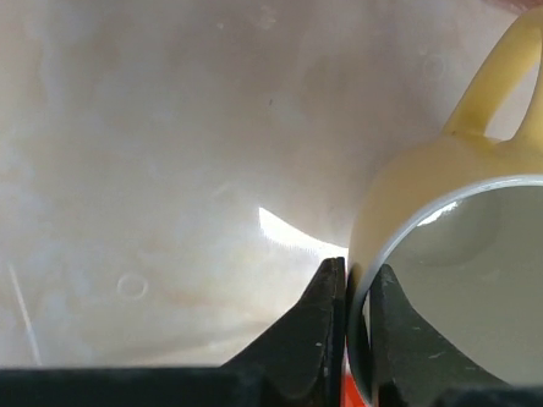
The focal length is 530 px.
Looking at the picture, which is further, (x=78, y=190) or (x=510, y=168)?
(x=78, y=190)

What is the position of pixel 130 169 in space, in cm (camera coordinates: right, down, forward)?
(-5.0, -1.2, 20.2)

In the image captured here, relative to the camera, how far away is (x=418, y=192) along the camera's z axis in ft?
0.387

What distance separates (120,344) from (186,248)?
0.046 metres

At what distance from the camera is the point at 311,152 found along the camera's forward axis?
21.4 centimetres

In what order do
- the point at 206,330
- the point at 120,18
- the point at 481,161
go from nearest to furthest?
the point at 481,161 < the point at 120,18 < the point at 206,330

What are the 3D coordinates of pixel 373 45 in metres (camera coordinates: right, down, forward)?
(0.041, -0.063, 0.207)

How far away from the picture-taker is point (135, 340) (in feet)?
0.725

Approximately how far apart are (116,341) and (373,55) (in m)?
0.152

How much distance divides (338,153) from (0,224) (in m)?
0.125

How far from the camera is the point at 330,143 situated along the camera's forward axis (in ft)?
0.704

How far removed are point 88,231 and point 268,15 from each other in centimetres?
10.3

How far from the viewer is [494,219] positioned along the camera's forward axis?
169mm

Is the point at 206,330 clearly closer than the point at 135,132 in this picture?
No

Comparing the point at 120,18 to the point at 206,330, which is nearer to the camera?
the point at 120,18

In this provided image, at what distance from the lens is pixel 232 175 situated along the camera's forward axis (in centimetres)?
21.0

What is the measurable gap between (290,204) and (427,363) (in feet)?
0.477

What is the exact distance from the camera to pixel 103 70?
0.191m

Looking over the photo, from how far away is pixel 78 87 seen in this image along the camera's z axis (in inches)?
7.54

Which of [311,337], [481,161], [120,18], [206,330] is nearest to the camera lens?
[311,337]

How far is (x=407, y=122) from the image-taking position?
0.219 m

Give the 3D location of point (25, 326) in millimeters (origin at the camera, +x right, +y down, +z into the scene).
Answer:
(-90, 46, 211)
